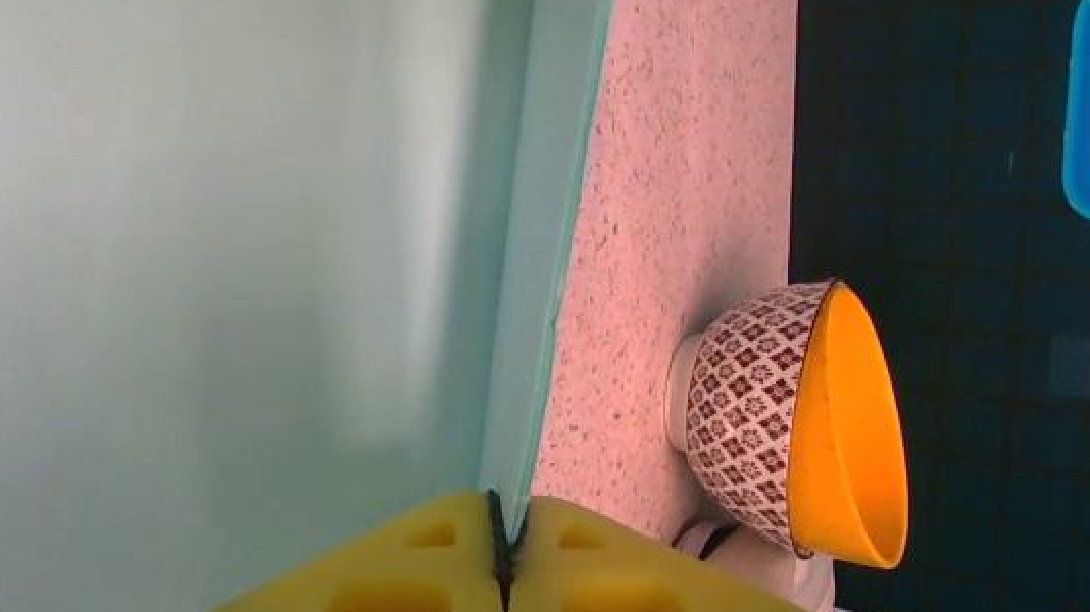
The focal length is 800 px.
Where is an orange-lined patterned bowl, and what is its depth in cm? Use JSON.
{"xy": [780, 402], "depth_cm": 28.9}
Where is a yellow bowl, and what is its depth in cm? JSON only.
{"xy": [844, 376], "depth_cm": 36.1}
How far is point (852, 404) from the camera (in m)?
0.364
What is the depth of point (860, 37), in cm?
47.3
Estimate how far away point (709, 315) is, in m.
0.385
